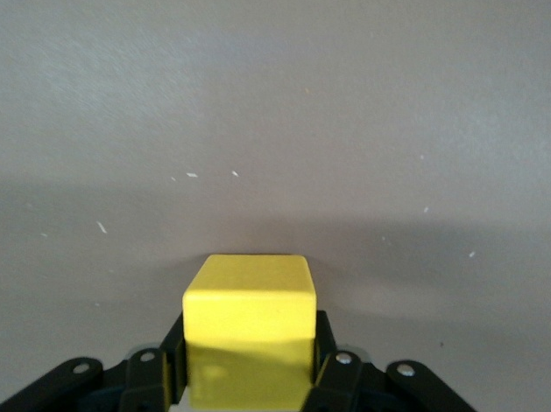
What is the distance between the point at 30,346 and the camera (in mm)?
181

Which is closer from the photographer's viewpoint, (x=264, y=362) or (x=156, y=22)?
(x=264, y=362)

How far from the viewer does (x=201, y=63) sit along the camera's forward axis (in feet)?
0.530

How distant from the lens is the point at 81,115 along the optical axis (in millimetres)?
165

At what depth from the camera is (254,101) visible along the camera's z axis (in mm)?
164

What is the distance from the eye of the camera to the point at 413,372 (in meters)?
0.104

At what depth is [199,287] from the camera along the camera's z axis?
0.130 meters

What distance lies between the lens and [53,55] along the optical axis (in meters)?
0.161

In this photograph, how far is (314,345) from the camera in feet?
0.426

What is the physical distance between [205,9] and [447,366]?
223 mm

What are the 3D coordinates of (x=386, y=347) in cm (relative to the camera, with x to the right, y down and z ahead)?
(6.0, 7.7, 18.2)

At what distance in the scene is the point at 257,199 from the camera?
171 millimetres

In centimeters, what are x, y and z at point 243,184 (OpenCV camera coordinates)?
(-1.6, -1.1, 17.0)

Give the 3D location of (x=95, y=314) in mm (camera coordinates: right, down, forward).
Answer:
(-95, 58, 179)

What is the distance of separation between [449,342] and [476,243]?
0.185 ft

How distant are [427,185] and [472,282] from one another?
0.059 m

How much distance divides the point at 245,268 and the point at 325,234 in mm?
46

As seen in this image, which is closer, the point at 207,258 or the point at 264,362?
the point at 264,362

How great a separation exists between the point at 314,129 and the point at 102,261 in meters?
0.127

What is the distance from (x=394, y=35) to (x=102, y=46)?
0.139 metres
